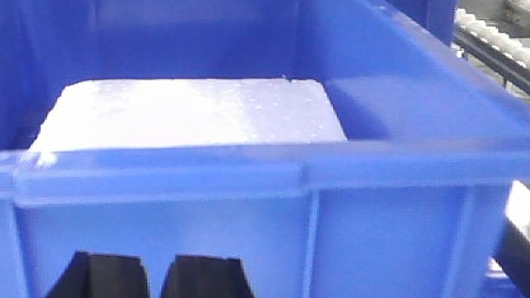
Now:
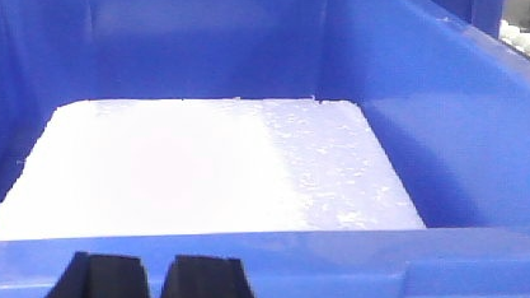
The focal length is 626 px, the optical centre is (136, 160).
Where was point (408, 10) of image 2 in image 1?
[355, 1]
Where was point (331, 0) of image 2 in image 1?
out of view
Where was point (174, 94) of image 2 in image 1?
[168, 78]
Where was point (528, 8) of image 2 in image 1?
[498, 4]
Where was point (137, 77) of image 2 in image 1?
[135, 63]
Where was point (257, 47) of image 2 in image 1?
[240, 36]
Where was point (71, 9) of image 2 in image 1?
[77, 3]
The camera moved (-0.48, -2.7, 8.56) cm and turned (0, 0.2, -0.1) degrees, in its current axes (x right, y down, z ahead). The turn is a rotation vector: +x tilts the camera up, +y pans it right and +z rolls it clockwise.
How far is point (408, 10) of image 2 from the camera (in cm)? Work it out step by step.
Same point in image 1: (355, 1)
Lens distortion: small
Corrected for the turn = (355, 1) rotated by (0, -0.2, 0.1) degrees = (353, 2)
Shift in x = 353 - 408 = -55 px
Pixels from centre = 353 - 136 = 217 px
Depth = (focal length * move right - pixels from centre * move ahead) / shift = (626 * (-0.48) - 217 * 8.56) / (-55) = (-300.48 - 1857.52) / (-55) = -2158 / (-55) = 39.2 cm
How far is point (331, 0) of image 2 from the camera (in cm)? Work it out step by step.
Same point in image 1: out of view, so can't triangulate
Estimated depth: about 57.5 cm
